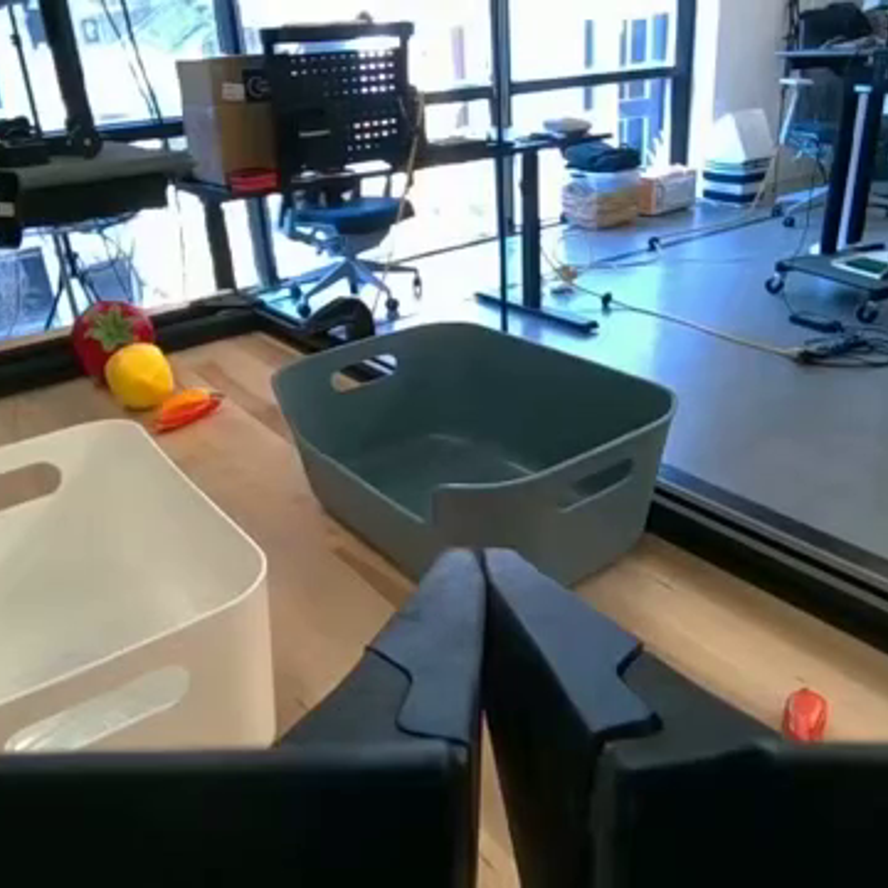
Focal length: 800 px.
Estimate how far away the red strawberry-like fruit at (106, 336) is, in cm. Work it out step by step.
Actual size ≈ 6.9 cm
Edges: (79, 361), (138, 308)
Size in pixels = sqrt((138 - 79)^2 + (361 - 308)^2) = 79 px
Depth = focal length * actual size / size in pixels = 800 * 6.9 / 79 = 69.9 cm
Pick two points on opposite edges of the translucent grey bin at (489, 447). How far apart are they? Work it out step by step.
Actual size ≈ 20.5 cm
Edges: (282, 407), (647, 504)
Size in pixels = sqrt((647 - 282)^2 + (504 - 407)^2) = 378 px
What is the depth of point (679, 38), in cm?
436.1
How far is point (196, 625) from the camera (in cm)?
24.8
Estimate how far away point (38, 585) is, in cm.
40.9
